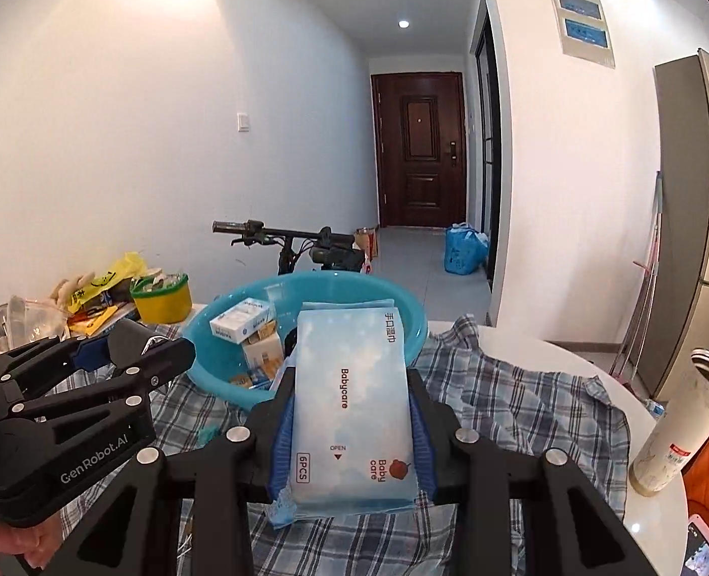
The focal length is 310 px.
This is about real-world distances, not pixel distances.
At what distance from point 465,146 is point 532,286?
280.2 centimetres

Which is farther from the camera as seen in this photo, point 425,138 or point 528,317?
point 425,138

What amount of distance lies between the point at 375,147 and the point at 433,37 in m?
1.738

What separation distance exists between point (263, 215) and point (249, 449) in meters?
1.643

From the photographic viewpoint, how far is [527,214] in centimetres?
133.2

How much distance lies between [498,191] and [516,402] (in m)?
2.283

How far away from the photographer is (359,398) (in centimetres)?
9.9

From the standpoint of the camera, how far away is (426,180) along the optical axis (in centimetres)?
390.9

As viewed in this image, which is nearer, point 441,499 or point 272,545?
point 441,499

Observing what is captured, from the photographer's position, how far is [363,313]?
0.400 ft

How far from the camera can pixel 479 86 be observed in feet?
7.942

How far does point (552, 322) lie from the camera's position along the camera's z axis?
4.963 feet

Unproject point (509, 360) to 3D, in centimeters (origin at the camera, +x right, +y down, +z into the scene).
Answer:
(25.3, 11.7, 45.0)

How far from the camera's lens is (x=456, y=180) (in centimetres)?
377.7

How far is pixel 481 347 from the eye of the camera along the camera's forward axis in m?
0.488

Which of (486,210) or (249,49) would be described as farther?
(486,210)

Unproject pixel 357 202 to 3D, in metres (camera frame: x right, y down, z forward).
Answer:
(0.031, -0.919, 3.236)

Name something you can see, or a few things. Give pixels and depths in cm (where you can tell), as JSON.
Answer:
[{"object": "pale blue Babycare wipes pack", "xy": [349, 403], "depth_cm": 9.8}, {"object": "white tumbler", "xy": [682, 423]}]
